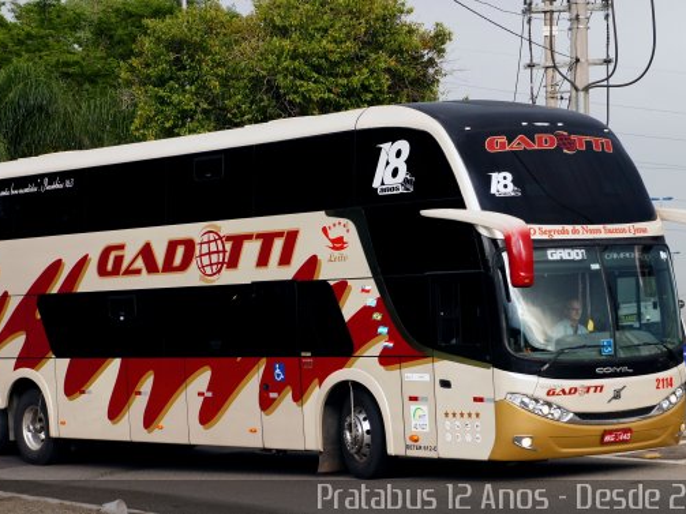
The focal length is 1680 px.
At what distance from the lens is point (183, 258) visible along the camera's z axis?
20.2m

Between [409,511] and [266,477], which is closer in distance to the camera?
[409,511]

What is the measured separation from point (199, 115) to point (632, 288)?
2797cm

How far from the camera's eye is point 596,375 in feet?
55.4

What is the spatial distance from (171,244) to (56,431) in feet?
11.5

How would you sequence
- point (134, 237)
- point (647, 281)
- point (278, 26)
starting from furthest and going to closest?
point (278, 26) → point (134, 237) → point (647, 281)

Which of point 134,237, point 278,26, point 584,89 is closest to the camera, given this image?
point 134,237

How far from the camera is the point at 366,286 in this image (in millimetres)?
18119

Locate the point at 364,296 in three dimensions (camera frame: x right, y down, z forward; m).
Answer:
(0.24, 0.43, 18.12)

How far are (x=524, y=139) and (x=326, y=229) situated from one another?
2.44 meters

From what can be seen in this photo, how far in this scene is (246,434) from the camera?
1954 cm

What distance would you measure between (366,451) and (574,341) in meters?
2.74

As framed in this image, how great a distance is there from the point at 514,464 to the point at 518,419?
313 cm

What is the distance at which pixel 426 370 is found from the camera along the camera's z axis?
1751 centimetres

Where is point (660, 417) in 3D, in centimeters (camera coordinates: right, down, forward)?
(328, 166, 1742)

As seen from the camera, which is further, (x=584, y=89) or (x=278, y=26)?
(x=278, y=26)

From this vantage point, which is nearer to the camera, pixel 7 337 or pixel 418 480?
pixel 418 480

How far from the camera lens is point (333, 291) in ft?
60.7

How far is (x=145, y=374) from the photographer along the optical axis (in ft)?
68.6

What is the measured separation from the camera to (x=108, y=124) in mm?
44376

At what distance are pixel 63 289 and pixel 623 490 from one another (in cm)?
899

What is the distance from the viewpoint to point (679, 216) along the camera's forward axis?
727 inches

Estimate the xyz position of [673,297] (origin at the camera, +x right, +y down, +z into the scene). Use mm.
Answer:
(3501, 434, 17892)
